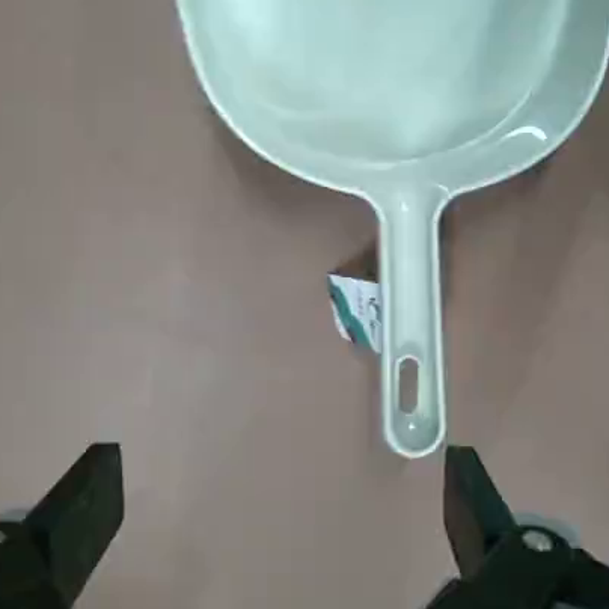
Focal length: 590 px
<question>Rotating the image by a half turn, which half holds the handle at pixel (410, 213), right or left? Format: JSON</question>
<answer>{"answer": "left"}</answer>
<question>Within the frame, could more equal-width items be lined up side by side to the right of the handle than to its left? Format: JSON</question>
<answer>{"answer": "no"}</answer>
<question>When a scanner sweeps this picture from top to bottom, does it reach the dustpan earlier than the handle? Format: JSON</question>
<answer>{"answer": "yes"}</answer>
